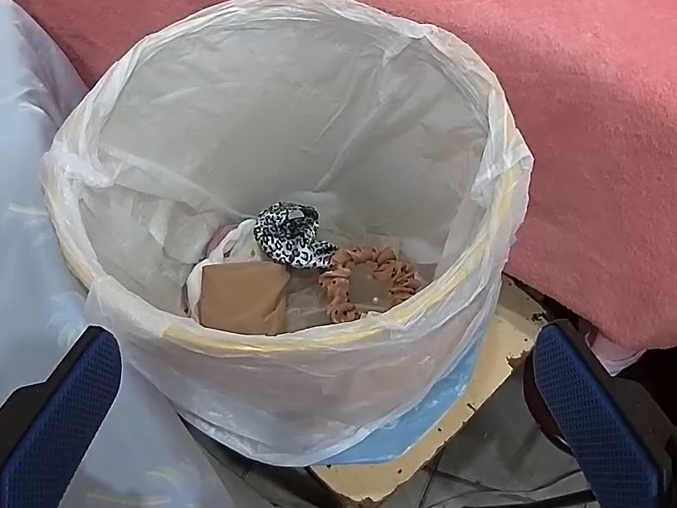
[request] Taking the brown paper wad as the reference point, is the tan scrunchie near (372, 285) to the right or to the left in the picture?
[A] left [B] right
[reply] [B] right
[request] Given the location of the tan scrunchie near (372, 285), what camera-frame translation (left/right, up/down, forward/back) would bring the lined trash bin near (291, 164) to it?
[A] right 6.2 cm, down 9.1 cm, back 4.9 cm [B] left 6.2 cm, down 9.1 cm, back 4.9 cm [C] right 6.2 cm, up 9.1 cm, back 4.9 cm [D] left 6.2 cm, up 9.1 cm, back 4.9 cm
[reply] [A] right 6.2 cm, down 9.1 cm, back 4.9 cm
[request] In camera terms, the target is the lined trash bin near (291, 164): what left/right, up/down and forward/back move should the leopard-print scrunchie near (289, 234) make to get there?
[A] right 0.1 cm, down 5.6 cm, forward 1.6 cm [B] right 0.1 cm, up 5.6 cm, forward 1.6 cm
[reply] [B] right 0.1 cm, up 5.6 cm, forward 1.6 cm
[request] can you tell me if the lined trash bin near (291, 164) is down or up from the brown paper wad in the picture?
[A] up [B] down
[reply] [A] up
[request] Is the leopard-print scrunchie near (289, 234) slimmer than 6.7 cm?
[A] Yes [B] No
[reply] [A] Yes
